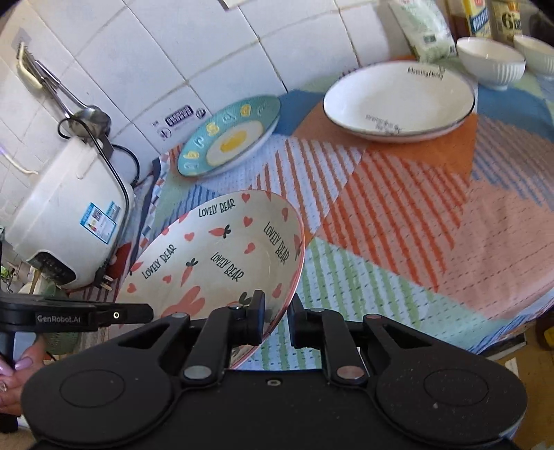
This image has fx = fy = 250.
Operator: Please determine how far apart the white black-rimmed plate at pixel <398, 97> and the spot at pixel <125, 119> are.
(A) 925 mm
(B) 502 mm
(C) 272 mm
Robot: B
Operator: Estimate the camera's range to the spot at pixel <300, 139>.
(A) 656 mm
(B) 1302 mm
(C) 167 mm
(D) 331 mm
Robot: D
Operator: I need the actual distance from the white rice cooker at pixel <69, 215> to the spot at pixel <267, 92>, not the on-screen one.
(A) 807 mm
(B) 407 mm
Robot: B
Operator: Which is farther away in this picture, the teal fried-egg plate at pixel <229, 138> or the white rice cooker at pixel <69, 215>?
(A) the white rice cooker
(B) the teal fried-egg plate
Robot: B
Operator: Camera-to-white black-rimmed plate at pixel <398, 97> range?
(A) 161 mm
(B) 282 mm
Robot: B
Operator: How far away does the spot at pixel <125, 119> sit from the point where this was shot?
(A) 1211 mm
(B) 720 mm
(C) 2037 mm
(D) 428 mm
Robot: D
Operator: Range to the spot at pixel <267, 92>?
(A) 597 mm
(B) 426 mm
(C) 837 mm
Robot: B
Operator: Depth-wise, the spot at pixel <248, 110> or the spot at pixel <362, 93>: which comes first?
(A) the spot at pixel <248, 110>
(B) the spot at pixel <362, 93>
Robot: B
